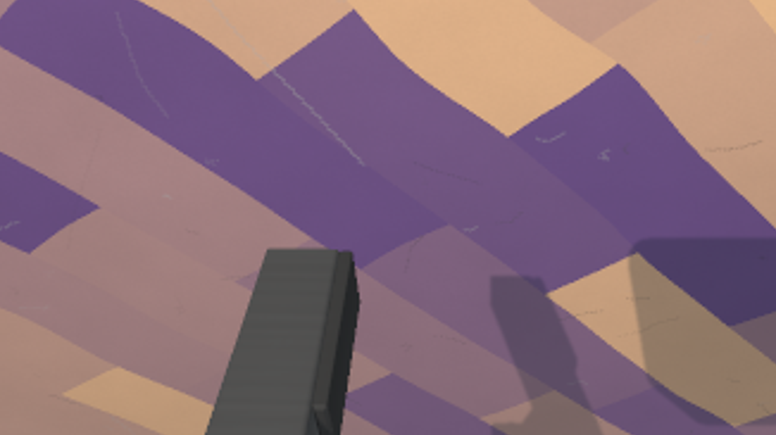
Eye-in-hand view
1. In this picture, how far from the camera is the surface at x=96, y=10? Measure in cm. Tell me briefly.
Approximately 15.5 centimetres.
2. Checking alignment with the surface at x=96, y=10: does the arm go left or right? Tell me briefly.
Hmm, left.
